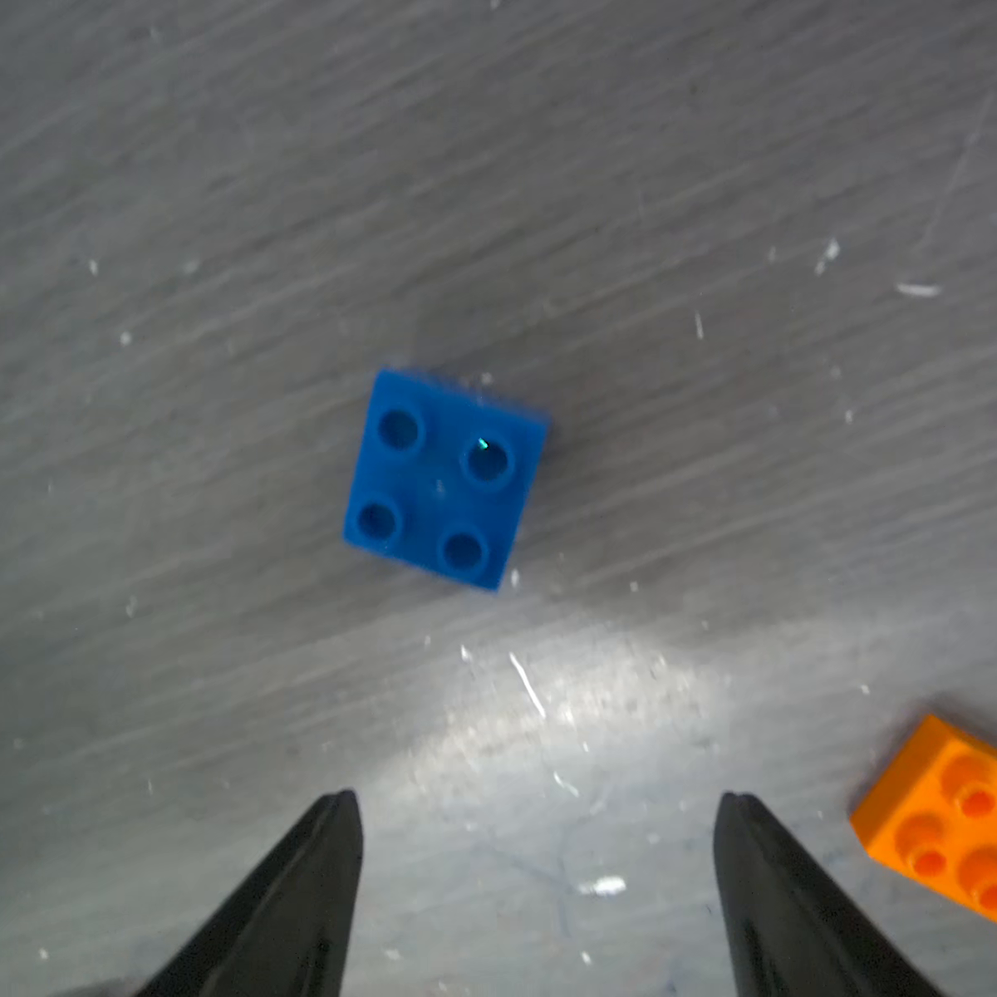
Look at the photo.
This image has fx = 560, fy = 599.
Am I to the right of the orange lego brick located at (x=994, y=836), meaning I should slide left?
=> No.
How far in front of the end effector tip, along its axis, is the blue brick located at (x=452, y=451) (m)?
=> The blue brick located at (x=452, y=451) is 0.027 m ahead.
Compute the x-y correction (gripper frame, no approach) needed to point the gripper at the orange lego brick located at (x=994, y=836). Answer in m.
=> The in-plane displacement from the gripper axis to the orange lego brick located at (x=994, y=836) amounts to 0.092 m to the right and 0.023 m down.
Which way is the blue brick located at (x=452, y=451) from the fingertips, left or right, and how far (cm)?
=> About 1.9 cm to the left.
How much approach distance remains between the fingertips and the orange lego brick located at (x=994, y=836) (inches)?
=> 0.5 in.
